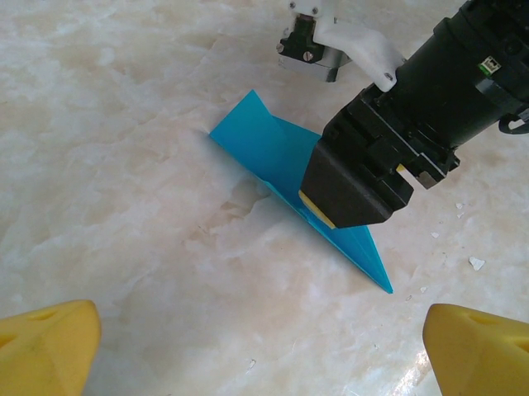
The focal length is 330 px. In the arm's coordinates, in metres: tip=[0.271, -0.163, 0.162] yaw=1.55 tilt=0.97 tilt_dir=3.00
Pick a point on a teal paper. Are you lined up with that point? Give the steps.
Teal paper: at (270, 146)
Going straight down, the gripper lands at: (222, 354)
Offset right in the image ~ 0.032 m
Offset up in the image ~ 0.173 m
Image right, in the arm's axes = (cos(yaw), sin(yaw)) = (cos(1.55), sin(1.55)) = (0.021, 1.000)
Image up, in the arm's axes = (-sin(yaw), cos(yaw)) = (-1.000, 0.021)
Move = offset right * image right + offset up * image up = 0.032 * (0.021, 1.000) + 0.173 * (-1.000, 0.021) = (-0.172, 0.036) m
New position = tip + move = (0.271, -0.163) + (-0.172, 0.036) = (0.099, -0.127) m
Length of the move = sqrt((-0.172)**2 + 0.036**2) = 0.176 m
Lined up (within 0.02 m)? 0.176 >= 0.02, so no
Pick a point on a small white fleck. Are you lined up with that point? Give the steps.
Small white fleck: at (476, 263)
Going straight down, the gripper lands at: (222, 354)
Offset right in the image ~ 0.221 m
Offset up in the image ~ 0.077 m
Image right, in the arm's axes = (cos(yaw), sin(yaw)) = (cos(1.55), sin(1.55)) = (0.021, 1.000)
Image up, in the arm's axes = (-sin(yaw), cos(yaw)) = (-1.000, 0.021)
Move = offset right * image right + offset up * image up = 0.221 * (0.021, 1.000) + 0.077 * (-1.000, 0.021) = (-0.072, 0.223) m
New position = tip + move = (0.271, -0.163) + (-0.072, 0.223) = (0.199, 0.060) m
Length of the move = sqrt((-0.072)**2 + 0.223**2) = 0.234 m
Lined up (within 0.02 m)? 0.234 >= 0.02, so no
